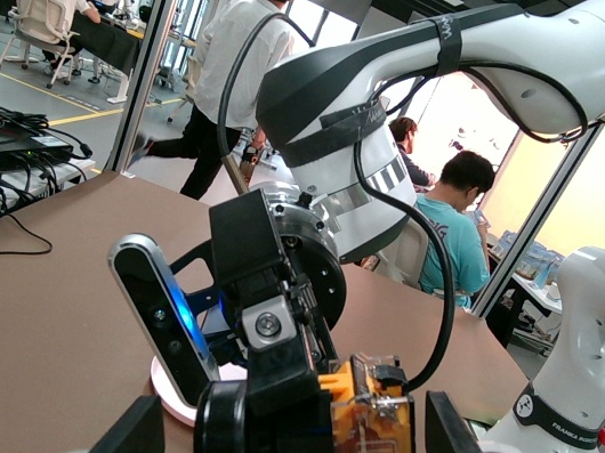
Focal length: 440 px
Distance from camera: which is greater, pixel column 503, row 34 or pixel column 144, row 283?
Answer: pixel column 503, row 34
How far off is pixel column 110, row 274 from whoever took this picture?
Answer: approximately 78.2 cm
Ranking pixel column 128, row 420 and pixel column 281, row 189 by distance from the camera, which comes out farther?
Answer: pixel column 281, row 189
